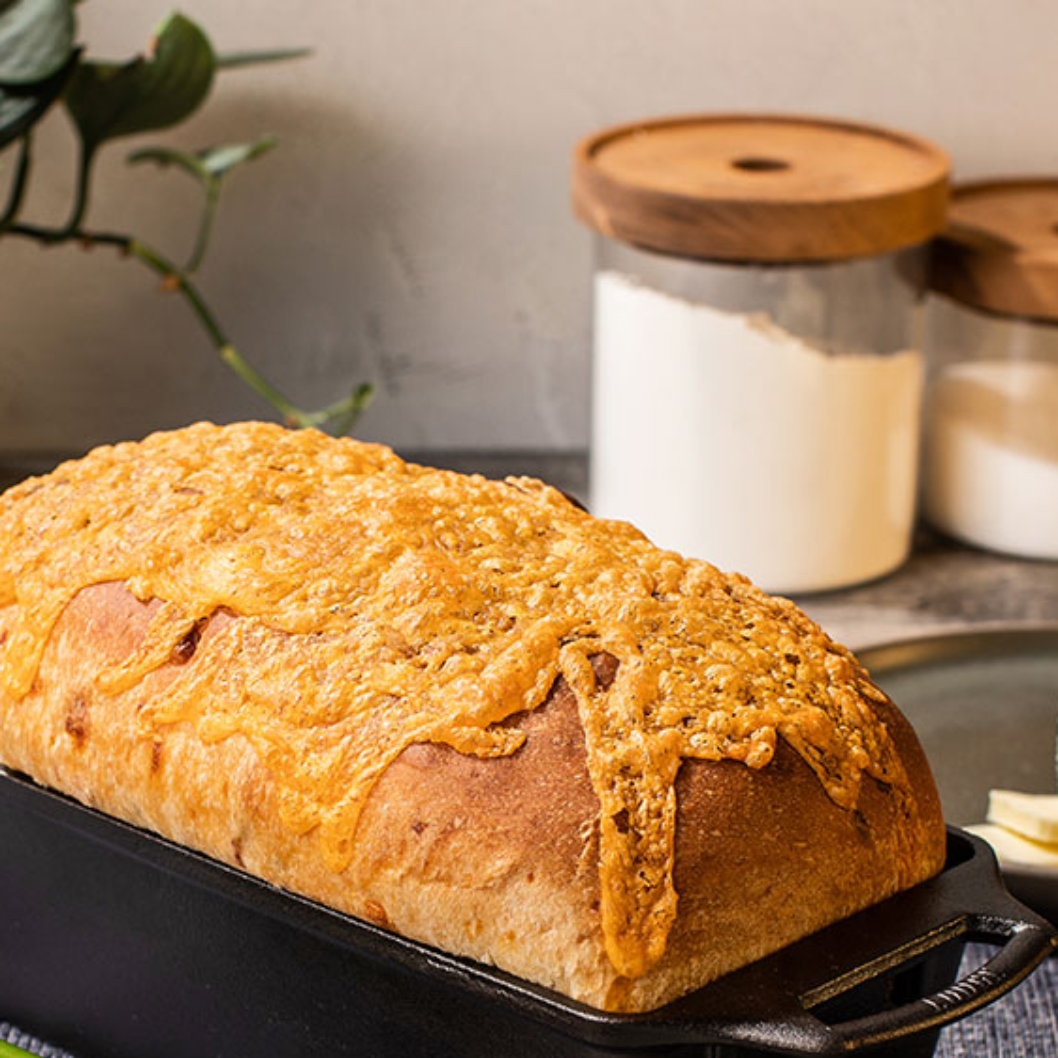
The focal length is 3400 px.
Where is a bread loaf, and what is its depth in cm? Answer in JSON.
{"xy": [433, 703], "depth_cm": 72.1}
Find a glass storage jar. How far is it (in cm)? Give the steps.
Location: (761, 337)
Edge pixels: (742, 115), (780, 590)
Span in pixels = √((780 − 742)² + (590 − 115)²) = 477 px
True span ≈ 15.8 cm
Depth = focal length × true span ÷ span in pixels = 3400 × 15.8 ÷ 477 = 112.6 cm
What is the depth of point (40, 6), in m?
1.068
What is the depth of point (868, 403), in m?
1.139
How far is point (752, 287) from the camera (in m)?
1.111
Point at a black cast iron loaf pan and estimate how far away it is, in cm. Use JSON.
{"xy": [445, 1028], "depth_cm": 71.1}
